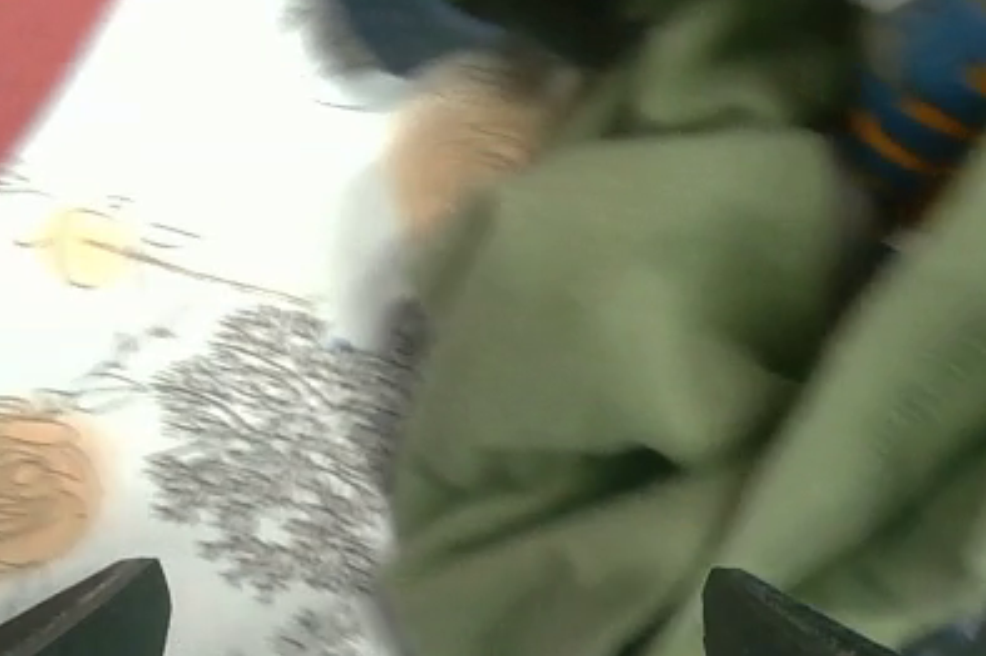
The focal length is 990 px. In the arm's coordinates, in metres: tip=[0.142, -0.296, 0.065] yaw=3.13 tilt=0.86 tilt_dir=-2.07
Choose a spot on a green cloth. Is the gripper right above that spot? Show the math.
Green cloth: pixel (646, 411)
Spot straight below the gripper: (319, 534)
Offset right in the picture ≈ 0.033 m
Offset up in the picture ≈ 0.026 m
Picture right, in the arm's axes = (cos(yaw), sin(yaw)) = (cos(3.13), sin(3.13)) = (-1.000, 0.012)
Picture up, in the arm's axes = (-sin(yaw), cos(yaw)) = (-0.012, -1.000)
Move = offset right * picture right + offset up * picture up = 0.033 * (-1.000, 0.012) + 0.026 * (-0.012, -1.000) = (-0.033, -0.026) m
Goal = tip + move = (0.142, -0.296) + (-0.033, -0.026) = (0.109, -0.322) m
Length of the move = sqrt((-0.033)^2 + (-0.026)^2) = 0.042 m
Lined up (within 0.02 m)? 0.042 >= 0.02, so no
